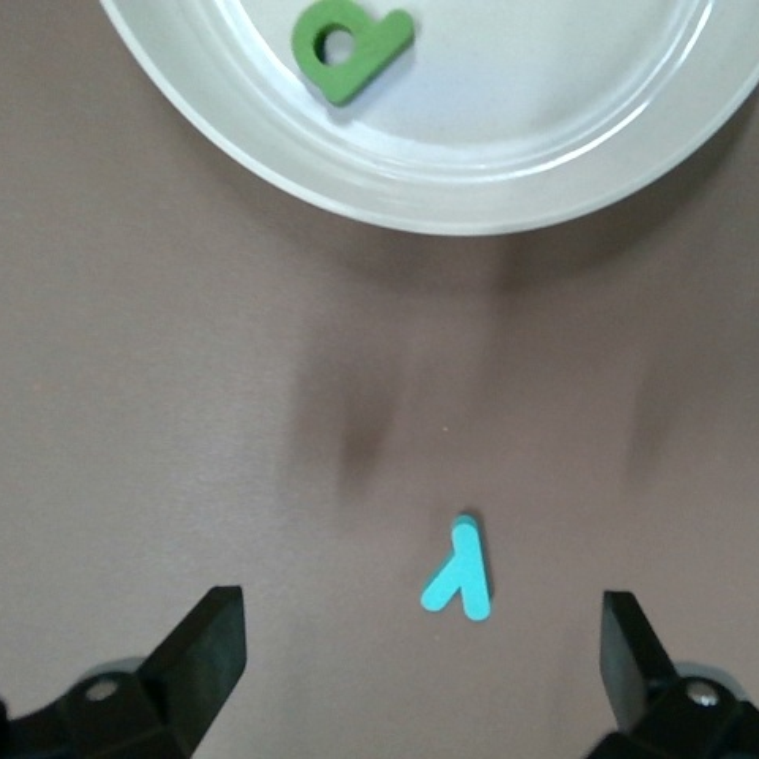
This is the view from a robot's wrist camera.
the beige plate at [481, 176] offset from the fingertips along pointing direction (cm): 2.9
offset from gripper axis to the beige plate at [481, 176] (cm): right 1.5, up 11.8
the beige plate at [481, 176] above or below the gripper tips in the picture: above
